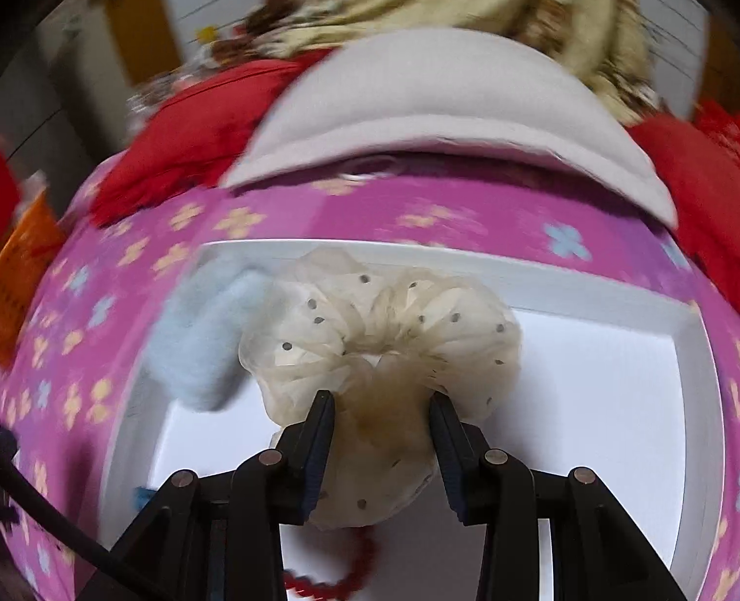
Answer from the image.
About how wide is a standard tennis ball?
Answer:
A standard tennis ball is about 6.7 centimetres across.
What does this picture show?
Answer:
A black two-fingered gripper is at a cream, dark-dotted scrunchie in a white tray, with a fuzzy pale blue item and red beads nearby, on a pink and purple flowered cloth with cushions behind.
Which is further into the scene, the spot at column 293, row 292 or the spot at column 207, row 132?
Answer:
the spot at column 207, row 132
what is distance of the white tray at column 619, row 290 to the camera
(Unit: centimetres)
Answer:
12.6 cm
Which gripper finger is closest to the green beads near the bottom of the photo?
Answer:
The beads near the bottom of the photo are red, not green.
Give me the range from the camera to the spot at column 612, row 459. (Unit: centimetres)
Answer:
10.3 cm
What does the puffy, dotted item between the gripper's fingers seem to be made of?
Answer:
Thin, sheer fabric
